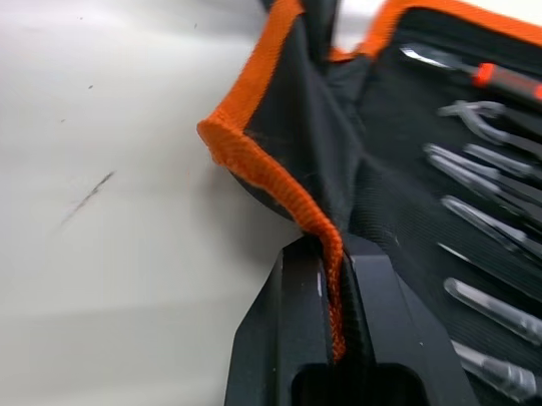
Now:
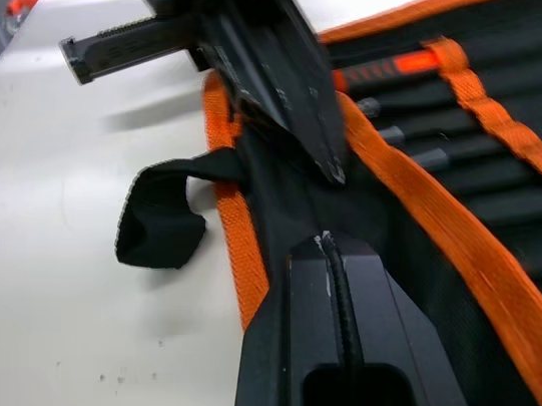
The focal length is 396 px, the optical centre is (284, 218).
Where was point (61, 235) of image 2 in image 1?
[153, 52]
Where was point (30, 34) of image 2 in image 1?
out of view
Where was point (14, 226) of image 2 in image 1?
[107, 41]
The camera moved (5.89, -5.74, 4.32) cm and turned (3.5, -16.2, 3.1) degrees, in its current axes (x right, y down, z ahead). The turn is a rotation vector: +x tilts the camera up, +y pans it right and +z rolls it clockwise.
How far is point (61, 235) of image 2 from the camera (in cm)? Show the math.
Match in image 1: (153, 52)
Lens distortion: small
Without the rotation = (153, 52) rotated by (-3.5, 16.2, -3.1) degrees = (264, 91)
Disparity in x = 264 − 61 = 203 px
Pixels from centre = 264 − 284 = -20 px
Depth = (focal length × move right − pixels from centre × move ahead) ÷ disparity = (396 × 5.89 − (-20) × 4.32) ÷ 203 = (2332.44 − (-86.4)) ÷ 203 = 2418.84 ÷ 203 = 11.9 cm
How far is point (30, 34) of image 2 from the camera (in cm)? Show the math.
Match in image 1: out of view, so can't triangulate
Estimated depth ≈ 21.7 cm
